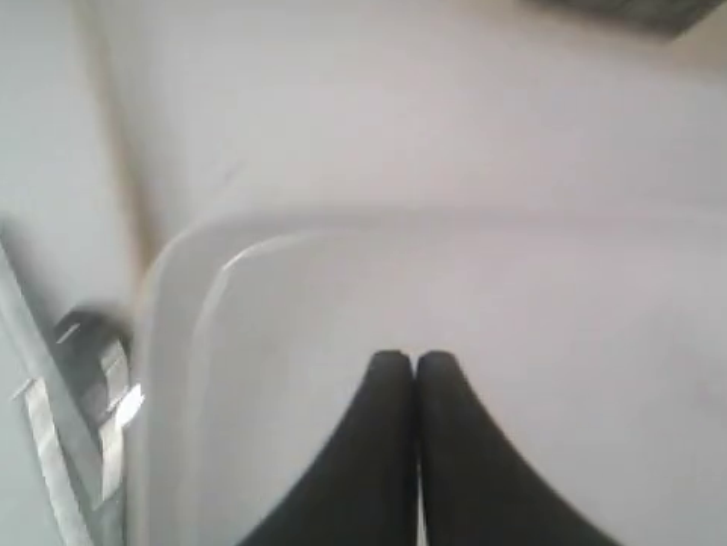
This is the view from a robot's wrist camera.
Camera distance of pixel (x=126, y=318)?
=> 26.9cm
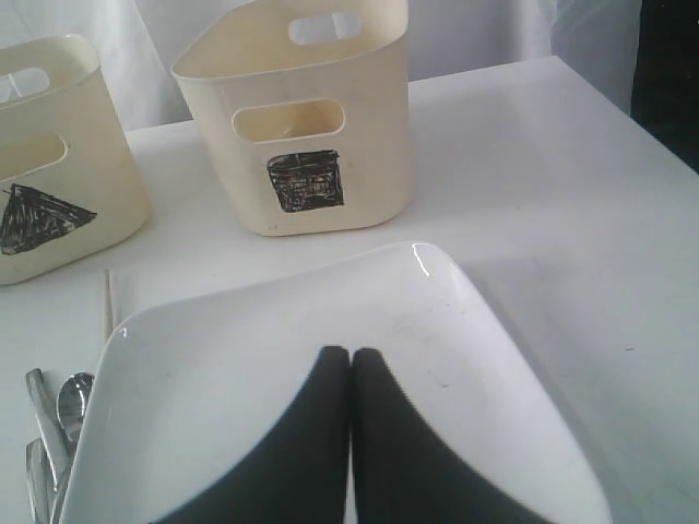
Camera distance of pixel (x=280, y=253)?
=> 45.6cm
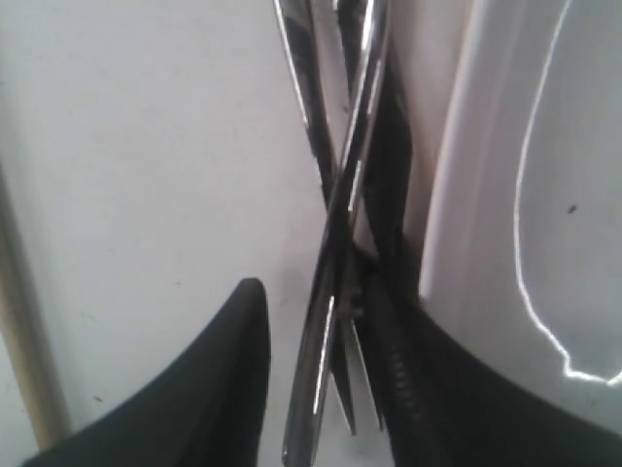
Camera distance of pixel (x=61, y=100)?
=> 13.0cm
